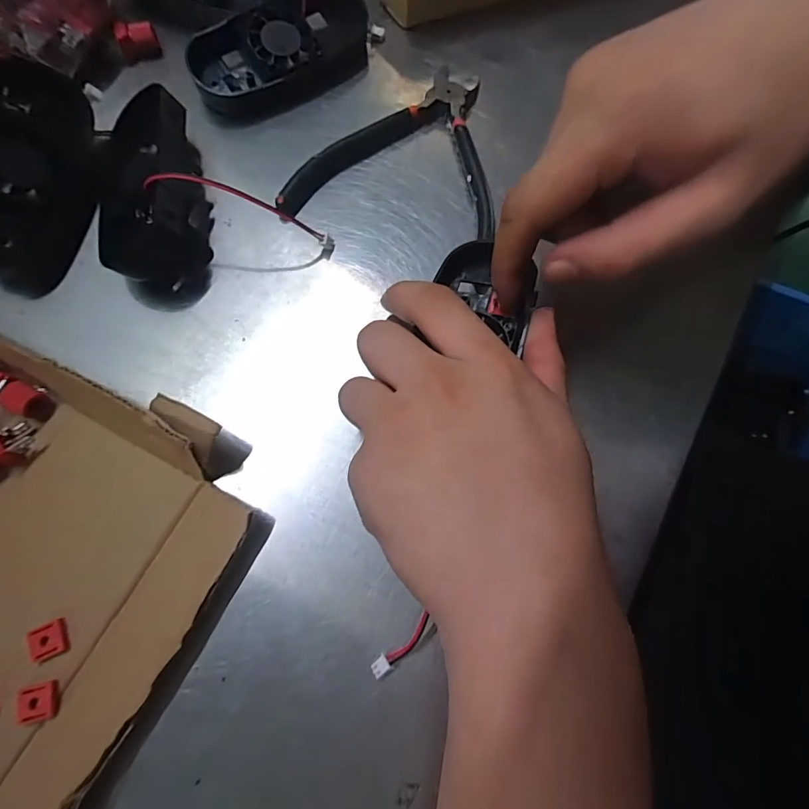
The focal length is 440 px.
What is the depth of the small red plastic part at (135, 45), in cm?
28.0
